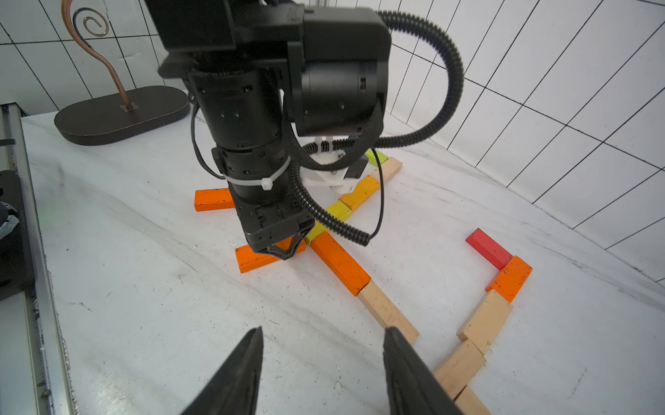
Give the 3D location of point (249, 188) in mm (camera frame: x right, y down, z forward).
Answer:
(-63, -15, 200)

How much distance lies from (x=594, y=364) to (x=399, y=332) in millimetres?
392

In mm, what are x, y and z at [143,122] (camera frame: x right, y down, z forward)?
(-338, -149, 436)

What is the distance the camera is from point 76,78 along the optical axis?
1.503 feet

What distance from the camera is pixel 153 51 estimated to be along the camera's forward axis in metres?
0.508

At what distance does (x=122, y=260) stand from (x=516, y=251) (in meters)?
0.579

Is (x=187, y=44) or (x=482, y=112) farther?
(x=482, y=112)

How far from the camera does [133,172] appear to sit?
378 millimetres

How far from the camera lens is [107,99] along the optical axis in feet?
1.549

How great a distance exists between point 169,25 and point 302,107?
0.074 metres

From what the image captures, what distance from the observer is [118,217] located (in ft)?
1.053

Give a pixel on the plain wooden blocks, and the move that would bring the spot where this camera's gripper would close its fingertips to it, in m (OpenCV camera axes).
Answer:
(390, 315), offset (0.078, 0.069, 0.181)

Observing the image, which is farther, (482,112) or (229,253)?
(482,112)

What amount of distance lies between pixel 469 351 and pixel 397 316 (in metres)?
0.084

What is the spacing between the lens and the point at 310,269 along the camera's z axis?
31.4cm

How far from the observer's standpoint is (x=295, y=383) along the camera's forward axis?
0.231m

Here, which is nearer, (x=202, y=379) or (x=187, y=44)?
(x=187, y=44)

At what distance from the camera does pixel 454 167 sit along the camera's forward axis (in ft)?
1.708
